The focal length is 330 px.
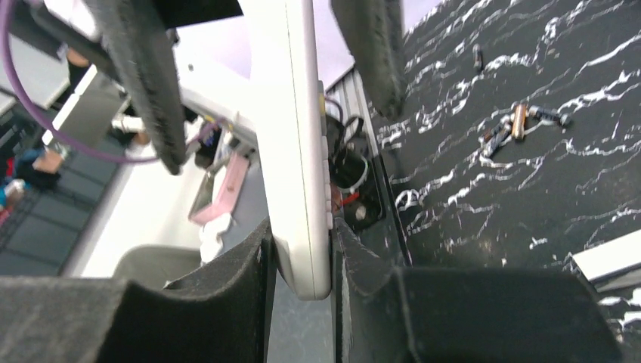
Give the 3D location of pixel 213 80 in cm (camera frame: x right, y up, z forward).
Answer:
(-13.8, 13.3, 41.8)

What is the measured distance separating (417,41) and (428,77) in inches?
4.75

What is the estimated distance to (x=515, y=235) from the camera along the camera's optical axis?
1.064ft

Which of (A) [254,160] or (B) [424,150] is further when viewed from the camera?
(A) [254,160]

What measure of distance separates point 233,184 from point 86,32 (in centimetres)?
57.7

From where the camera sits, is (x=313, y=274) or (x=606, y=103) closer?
(x=313, y=274)

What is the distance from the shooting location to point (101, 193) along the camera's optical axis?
2154mm

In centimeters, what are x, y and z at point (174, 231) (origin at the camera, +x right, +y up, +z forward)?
(-105.1, -33.7, 234.9)

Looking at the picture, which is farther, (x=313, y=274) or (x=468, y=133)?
(x=468, y=133)

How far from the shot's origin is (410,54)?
2.009ft

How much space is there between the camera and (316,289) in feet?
0.39

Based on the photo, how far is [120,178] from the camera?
2.29 metres

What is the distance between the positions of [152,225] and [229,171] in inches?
65.58

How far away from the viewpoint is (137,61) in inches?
3.37

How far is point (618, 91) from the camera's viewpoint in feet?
1.04

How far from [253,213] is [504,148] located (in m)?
0.56

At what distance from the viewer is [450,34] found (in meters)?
0.55
